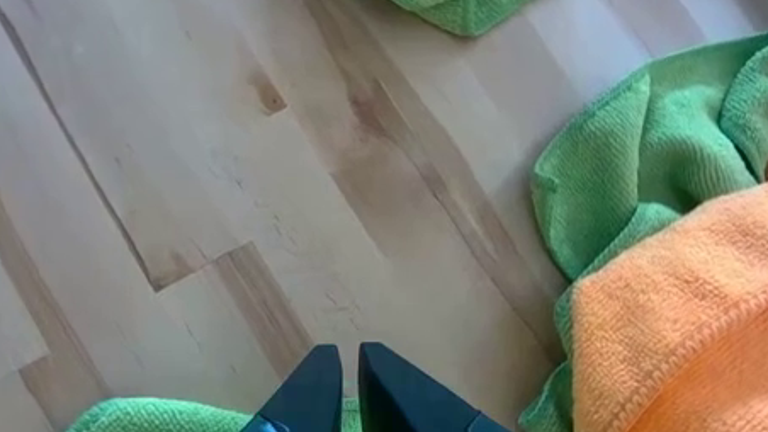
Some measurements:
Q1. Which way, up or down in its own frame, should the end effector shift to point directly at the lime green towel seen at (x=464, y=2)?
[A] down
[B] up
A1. [B] up

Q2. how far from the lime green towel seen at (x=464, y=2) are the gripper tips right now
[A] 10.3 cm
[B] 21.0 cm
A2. [B] 21.0 cm

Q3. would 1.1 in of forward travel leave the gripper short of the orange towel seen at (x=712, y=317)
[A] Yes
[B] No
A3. [A] Yes

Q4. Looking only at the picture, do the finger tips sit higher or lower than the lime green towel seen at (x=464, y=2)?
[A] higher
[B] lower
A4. [B] lower

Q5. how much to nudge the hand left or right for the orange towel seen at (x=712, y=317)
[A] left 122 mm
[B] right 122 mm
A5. [B] right 122 mm

